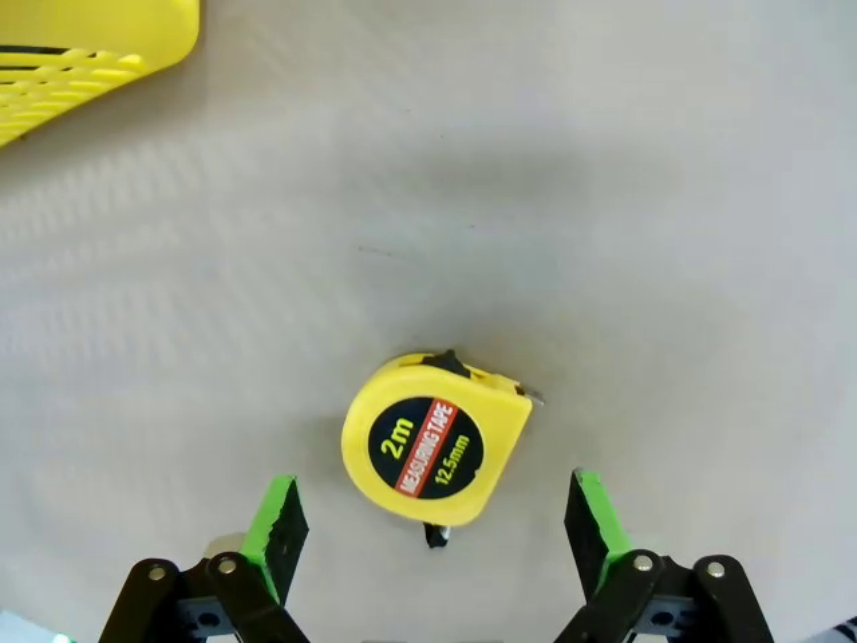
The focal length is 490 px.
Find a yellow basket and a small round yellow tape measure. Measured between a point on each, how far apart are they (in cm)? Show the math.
Yellow basket: at (67, 50), depth ≈ 9.0 cm
Small round yellow tape measure: at (435, 422), depth ≈ 15.8 cm
Difference in the image plane ≈ 14.8 cm
Depth difference = 15.8 - 9.0 = 6.8 cm
Distance = sqrt(difference in the image plane^2 + depth difference^2) = sqrt(14.8^2 + 6.8^2) = 16.3 cm
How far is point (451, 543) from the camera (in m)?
0.198
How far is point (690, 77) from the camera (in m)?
0.142
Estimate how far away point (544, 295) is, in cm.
16.8
